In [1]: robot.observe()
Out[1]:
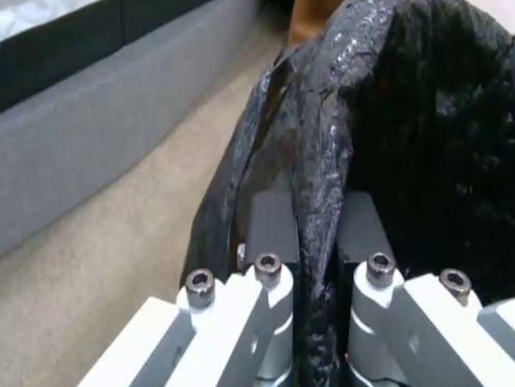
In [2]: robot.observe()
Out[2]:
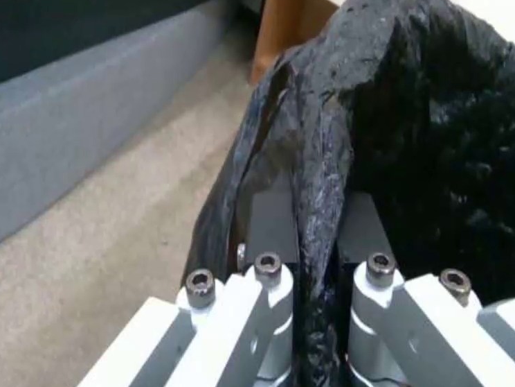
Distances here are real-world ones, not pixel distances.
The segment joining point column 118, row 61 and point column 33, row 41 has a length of 161 mm.
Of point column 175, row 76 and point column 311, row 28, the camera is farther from point column 311, row 28.
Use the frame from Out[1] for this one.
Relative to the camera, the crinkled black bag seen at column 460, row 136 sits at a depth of 191 mm.
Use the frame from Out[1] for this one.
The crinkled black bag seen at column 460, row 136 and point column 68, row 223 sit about 637 mm from each other.
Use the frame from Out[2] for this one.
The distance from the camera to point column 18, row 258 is 563 mm.
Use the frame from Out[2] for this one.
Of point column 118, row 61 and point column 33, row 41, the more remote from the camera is point column 118, row 61.
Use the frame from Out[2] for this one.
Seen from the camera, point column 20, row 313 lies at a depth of 515 mm.
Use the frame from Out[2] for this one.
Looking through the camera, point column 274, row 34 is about 1032 mm away.
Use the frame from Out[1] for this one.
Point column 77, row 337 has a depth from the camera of 513 mm.
